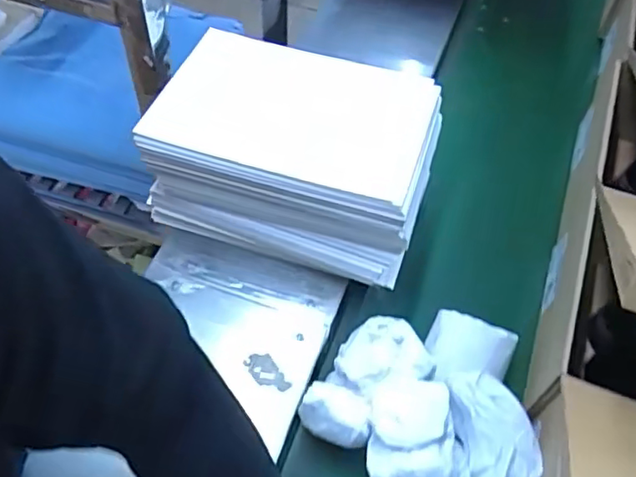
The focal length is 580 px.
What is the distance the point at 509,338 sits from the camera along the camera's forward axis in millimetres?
635

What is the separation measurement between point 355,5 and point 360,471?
182.5 cm

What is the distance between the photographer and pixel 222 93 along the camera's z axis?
724 mm

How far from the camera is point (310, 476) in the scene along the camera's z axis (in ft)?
2.007

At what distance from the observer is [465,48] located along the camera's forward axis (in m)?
1.039

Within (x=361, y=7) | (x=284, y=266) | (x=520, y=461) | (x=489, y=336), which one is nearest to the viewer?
(x=520, y=461)

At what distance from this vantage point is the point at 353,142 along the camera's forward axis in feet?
2.381

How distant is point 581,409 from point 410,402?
0.494 ft

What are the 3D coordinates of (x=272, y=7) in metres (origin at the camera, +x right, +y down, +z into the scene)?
(-0.085, -0.432, 1.092)

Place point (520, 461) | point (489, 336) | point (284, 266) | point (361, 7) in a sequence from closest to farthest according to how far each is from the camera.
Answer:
point (520, 461) → point (489, 336) → point (284, 266) → point (361, 7)

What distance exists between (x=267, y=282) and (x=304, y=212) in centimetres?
10.5

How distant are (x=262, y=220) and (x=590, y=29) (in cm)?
75.6

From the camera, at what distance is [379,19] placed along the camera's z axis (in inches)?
81.09

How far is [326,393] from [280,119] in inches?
13.78

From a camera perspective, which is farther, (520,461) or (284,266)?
(284,266)

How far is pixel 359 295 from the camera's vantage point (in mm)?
697

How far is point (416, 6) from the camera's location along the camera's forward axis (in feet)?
6.298

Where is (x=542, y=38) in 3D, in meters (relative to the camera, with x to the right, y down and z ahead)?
(0.399, -0.356, 1.038)

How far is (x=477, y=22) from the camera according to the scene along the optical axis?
106.2cm

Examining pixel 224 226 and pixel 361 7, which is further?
pixel 361 7

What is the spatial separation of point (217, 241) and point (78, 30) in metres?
0.512

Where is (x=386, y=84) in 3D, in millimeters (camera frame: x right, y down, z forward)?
(82, -183, 691)
